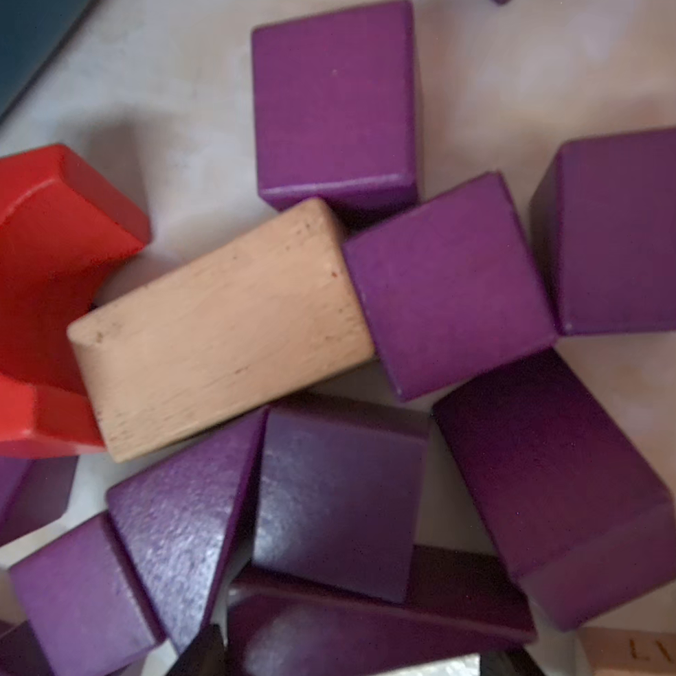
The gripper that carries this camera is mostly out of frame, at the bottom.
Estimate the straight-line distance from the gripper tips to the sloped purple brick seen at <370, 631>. 0.014 m.
